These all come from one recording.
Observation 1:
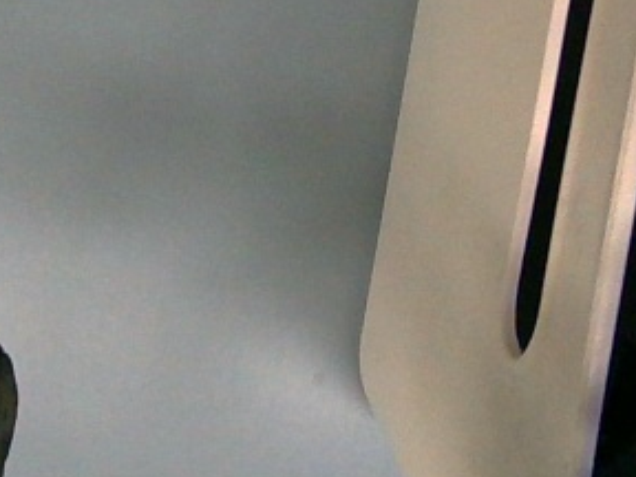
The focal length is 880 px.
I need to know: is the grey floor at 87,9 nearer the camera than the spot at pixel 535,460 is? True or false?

False.

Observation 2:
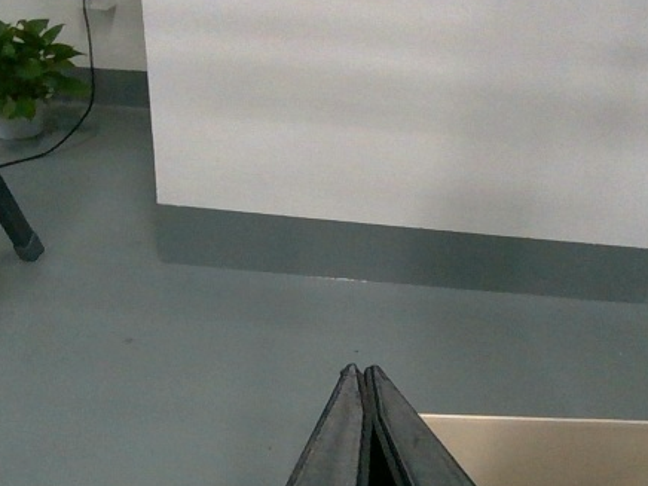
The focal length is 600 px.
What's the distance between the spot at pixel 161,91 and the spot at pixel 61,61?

It's about 31.4 in.

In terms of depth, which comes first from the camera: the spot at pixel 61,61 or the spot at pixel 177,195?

The spot at pixel 177,195 is in front.

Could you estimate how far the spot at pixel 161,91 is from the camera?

About 37.5 in from the camera.

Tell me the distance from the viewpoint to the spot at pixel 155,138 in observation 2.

I'd estimate 39.3 in.

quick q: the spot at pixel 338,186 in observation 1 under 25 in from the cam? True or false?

True.

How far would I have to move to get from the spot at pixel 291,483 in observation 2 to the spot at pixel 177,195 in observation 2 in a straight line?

About 40.4 in apart.

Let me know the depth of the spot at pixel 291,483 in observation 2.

Maybe 2.7 in.

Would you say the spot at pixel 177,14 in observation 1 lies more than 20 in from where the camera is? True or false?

False.

